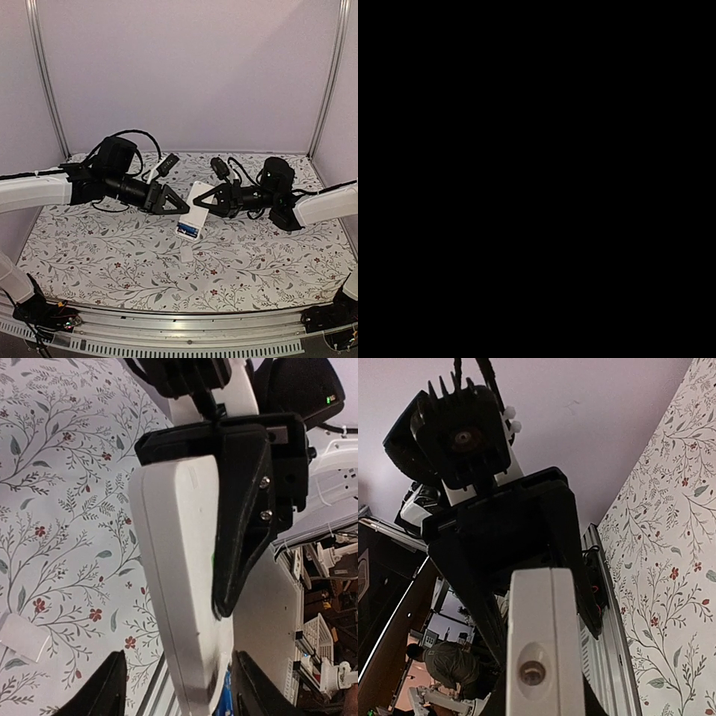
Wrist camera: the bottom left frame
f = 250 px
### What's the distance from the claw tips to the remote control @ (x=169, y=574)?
That's about 4.6 centimetres.

